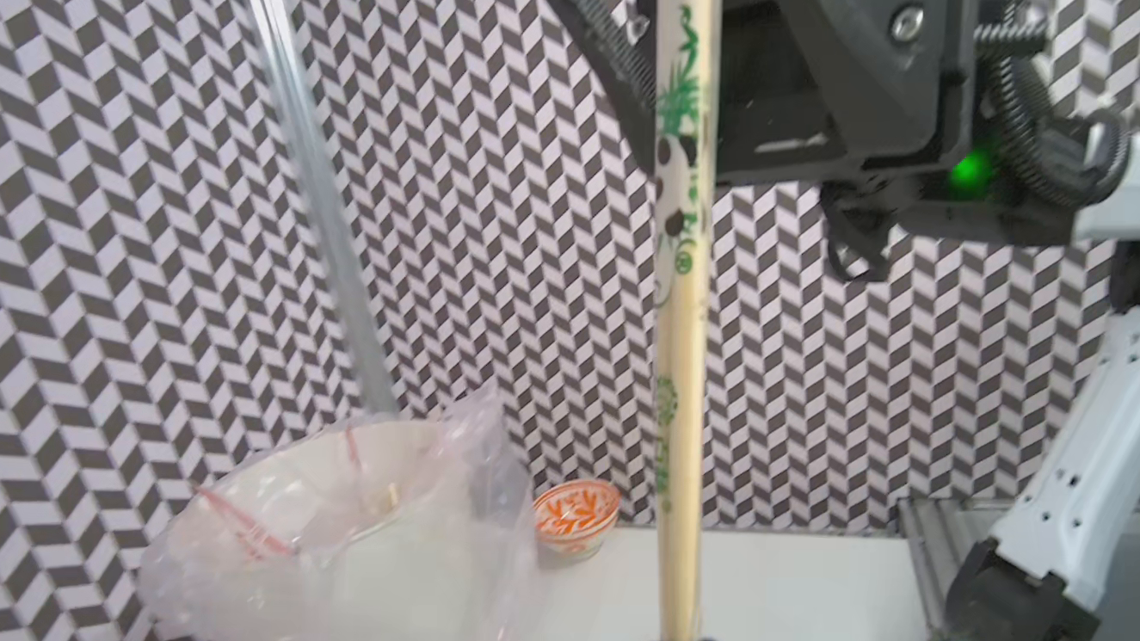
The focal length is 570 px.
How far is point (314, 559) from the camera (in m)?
0.344
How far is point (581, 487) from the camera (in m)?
0.739
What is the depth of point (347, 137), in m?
0.726
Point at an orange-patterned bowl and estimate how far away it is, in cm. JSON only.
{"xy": [576, 508], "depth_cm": 73.0}
